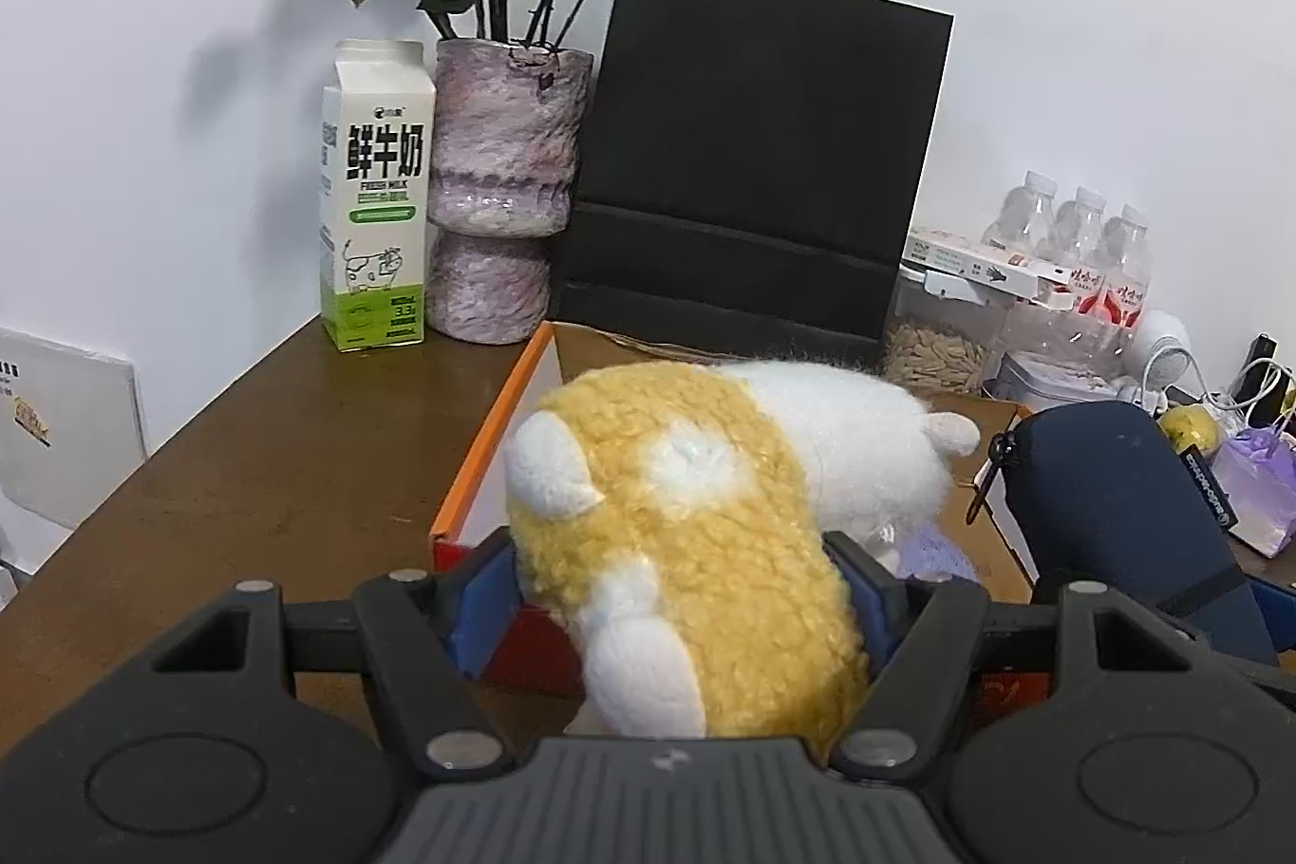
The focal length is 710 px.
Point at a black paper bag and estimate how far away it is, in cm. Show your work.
Location: (759, 119)
Edges: (582, 130), (914, 200)
Size in pixels = sqrt((914 - 582)^2 + (200 - 130)^2) = 339 px
Actual size ≈ 25.2 cm
Depth = focal length * actual size / size in pixels = 710 * 25.2 / 339 = 52.8 cm
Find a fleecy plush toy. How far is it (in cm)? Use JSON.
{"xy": [674, 497], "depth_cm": 11.6}
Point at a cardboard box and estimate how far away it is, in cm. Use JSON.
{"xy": [536, 659], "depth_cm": 24.6}
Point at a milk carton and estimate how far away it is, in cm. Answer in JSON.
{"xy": [379, 110], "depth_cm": 44.2}
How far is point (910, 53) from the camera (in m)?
0.459
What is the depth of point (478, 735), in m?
0.062
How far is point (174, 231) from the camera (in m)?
0.630
